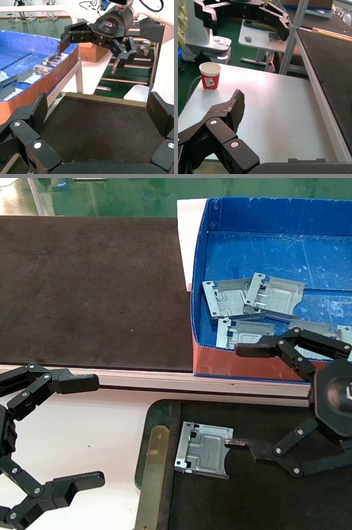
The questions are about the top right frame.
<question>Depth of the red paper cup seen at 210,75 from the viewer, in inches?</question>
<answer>26.0 inches</answer>
